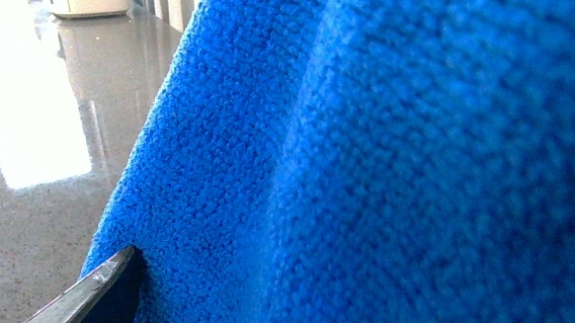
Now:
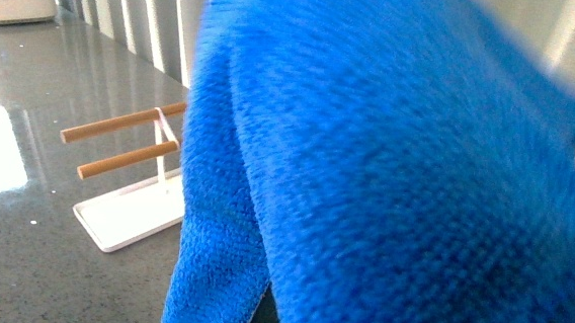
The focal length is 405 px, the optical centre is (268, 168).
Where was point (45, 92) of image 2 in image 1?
[118, 83]
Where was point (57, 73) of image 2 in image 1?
[129, 65]
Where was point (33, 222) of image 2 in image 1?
hidden
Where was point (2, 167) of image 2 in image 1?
[79, 155]
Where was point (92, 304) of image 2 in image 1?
hidden
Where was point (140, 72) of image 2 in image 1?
hidden
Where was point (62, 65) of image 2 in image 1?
[134, 57]
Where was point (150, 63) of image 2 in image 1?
hidden
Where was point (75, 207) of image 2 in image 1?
hidden
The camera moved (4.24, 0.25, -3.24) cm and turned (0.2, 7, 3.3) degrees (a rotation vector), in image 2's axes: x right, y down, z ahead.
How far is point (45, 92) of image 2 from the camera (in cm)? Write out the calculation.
Match in image 1: (118, 83)
Lens distortion: small
With the camera's turn undone = (118, 83) rotated by (-0.2, -7, -3.3) degrees = (54, 90)
Disparity in x = 54 - 45 = 9 px, too small to triangulate
Depth by eye: about 93.8 cm
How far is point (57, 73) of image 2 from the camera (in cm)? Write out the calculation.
Match in image 1: (129, 65)
Lens distortion: small
With the camera's turn undone = (129, 65) rotated by (-0.2, -7, -3.3) degrees = (65, 71)
Disparity in x = 65 - 57 = 8 px, too small to triangulate
Depth by eye: about 106.6 cm
